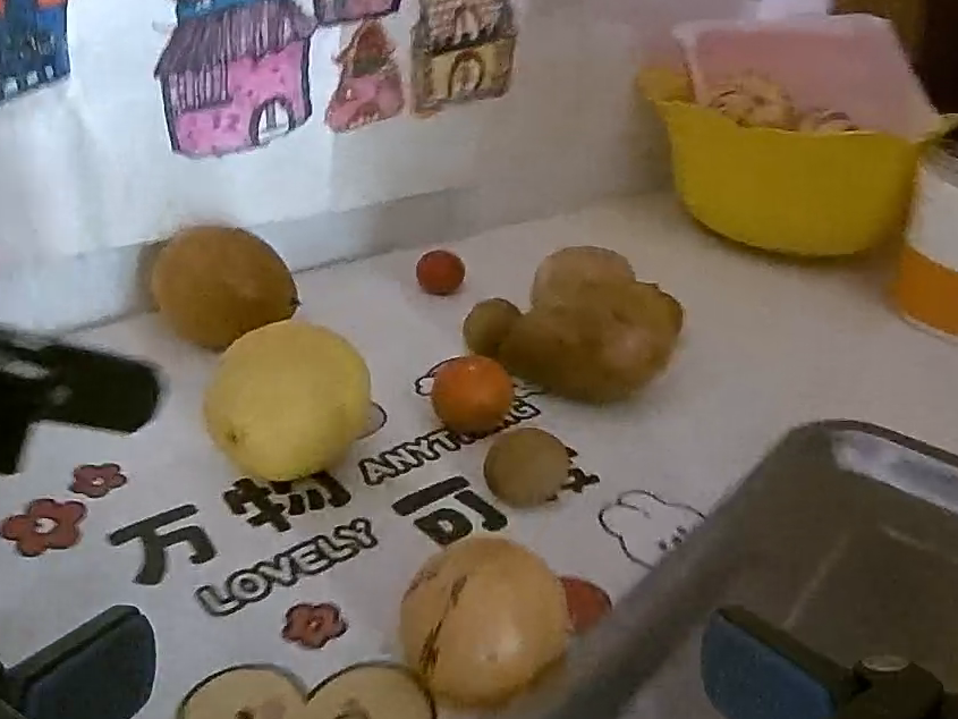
Using the bowl at (793, 185) as the baseline, is the lemon at (289, 400) closer to the camera or farther from it? -> closer
The apple at (485, 622) stays put; to reach it, must the bowl at (793, 185) move farther from the camera or closer to it? -> closer
I need to know whether the apple at (485, 622) is too wide for fingers that open to 8 cm. Is it? -> no
Which direction on screen, down or up, brings the bowl at (793, 185) to the apple at (485, 622)? -> down
